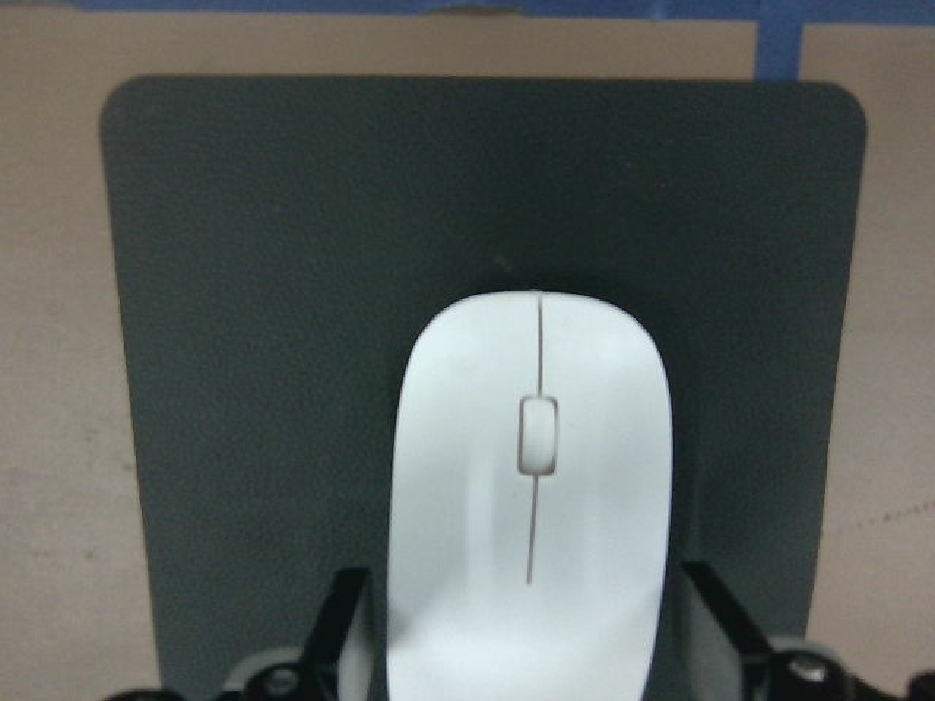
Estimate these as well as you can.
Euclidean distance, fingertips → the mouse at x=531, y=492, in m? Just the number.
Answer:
0.038
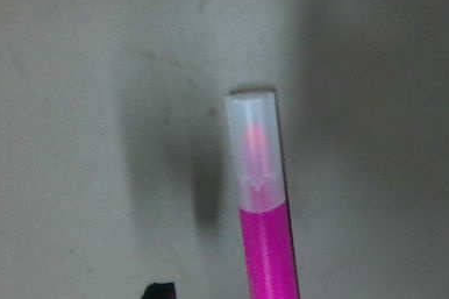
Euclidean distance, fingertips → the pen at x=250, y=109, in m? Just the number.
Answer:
0.060
